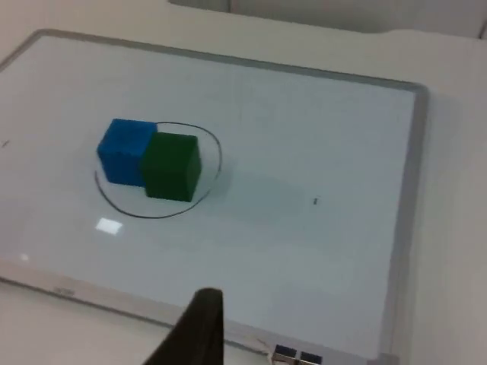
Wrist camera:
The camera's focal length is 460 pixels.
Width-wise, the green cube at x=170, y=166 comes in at 0.066 meters.
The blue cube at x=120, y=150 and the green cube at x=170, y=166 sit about 0.057 meters from each other.
